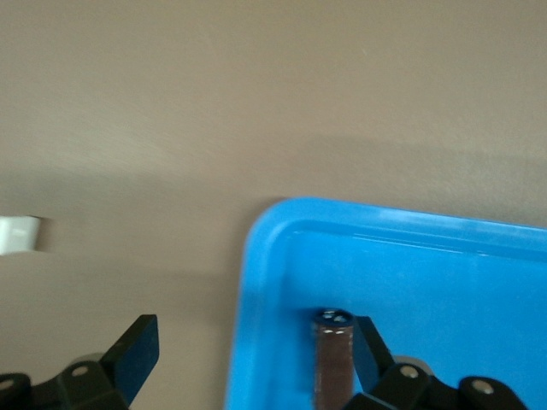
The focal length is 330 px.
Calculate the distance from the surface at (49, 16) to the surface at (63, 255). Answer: Looks like 16.5 centimeters.
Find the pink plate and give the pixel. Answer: No pink plate in view, so I can't say.
